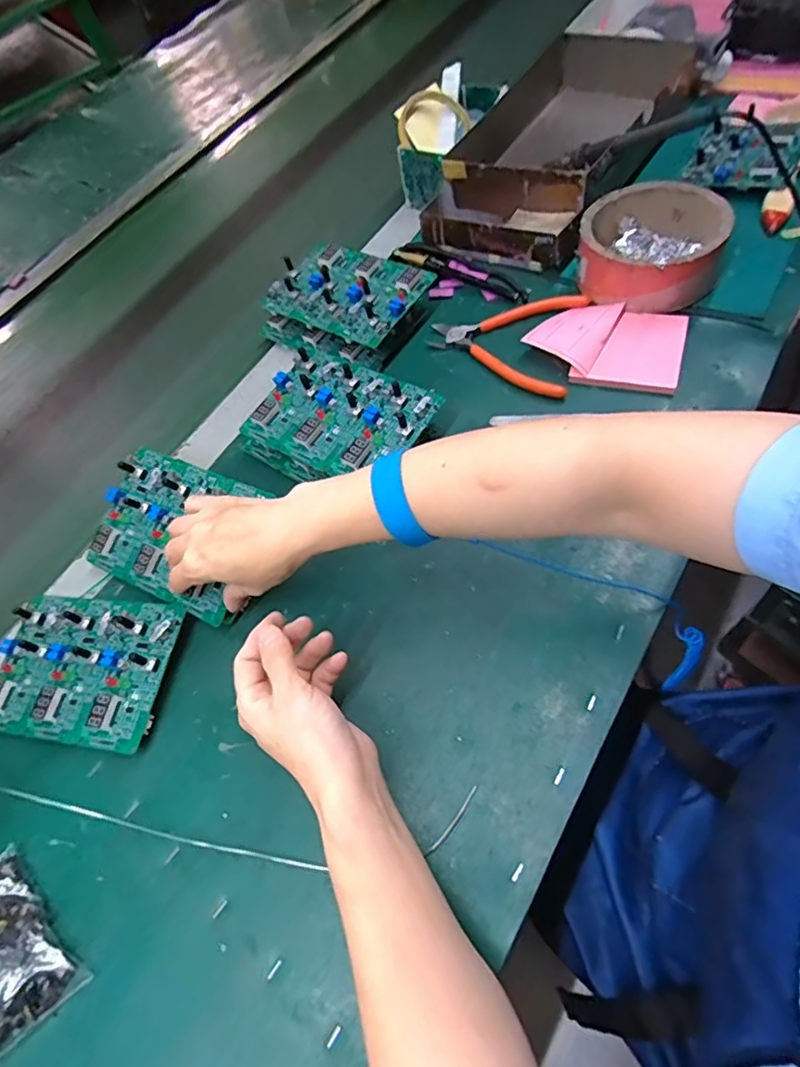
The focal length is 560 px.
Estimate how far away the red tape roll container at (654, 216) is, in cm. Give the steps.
Edges: (579, 232), (732, 232)
True size ≈ 14.0 cm
Apparent size = 732 - 579 = 153 px
Depth = focal length × true size / apparent size = 560 × 14.0 / 153 = 51.2 cm
